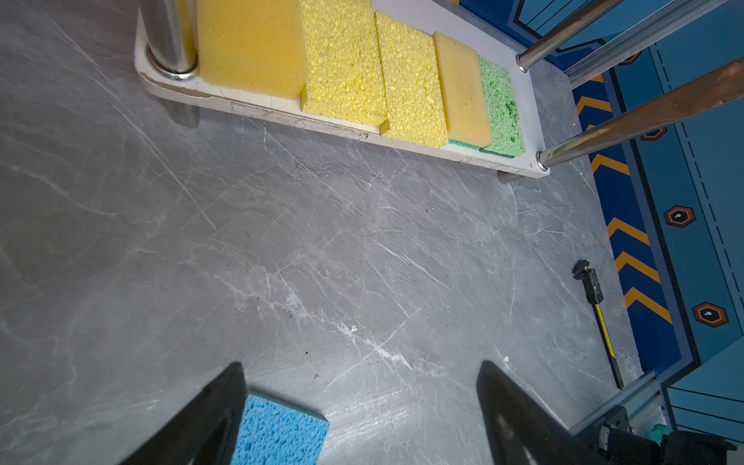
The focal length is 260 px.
If only the right half of the picture were kept, would the green sponge at (507, 144) be cropped out?
[1] yes
[2] no
-> 2
Suppose the blue sponge at (283, 433) gets carried past the green sponge at (507, 144) to its far side. Would it go right or left across the image?
[1] left
[2] right
-> 2
Counting everything to the gripper's left as seen by the camera, is the blue sponge at (283, 433) one of the things counted?
[1] no
[2] yes
-> 2
